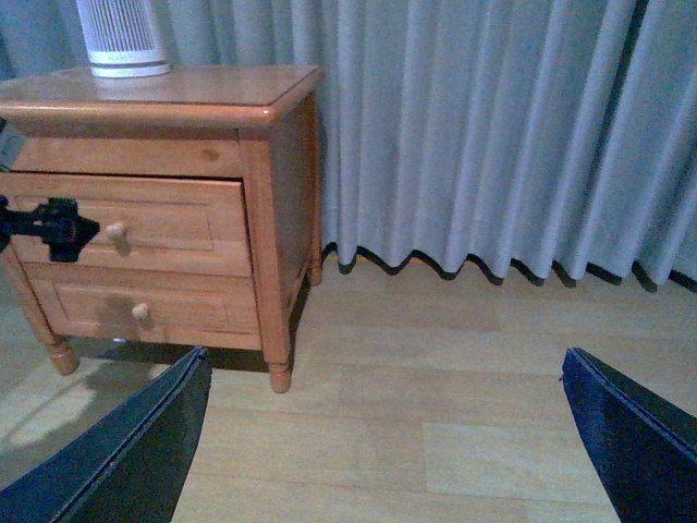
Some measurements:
Behind the point at x=123, y=451, at a greater camera distance, sits the nightstand at x=273, y=218, by 0.507 metres.
The estimated distance from the point at x=243, y=49 to the knob at x=114, y=231 is 0.485 metres.
In camera coordinates, the knob at x=114, y=231 has a depth of 0.594 metres.
The point at x=291, y=323 is at a depth of 0.958 metres.
In the comparison between the point at x=670, y=267 and the point at x=604, y=454, the closer to the camera is the point at x=604, y=454.
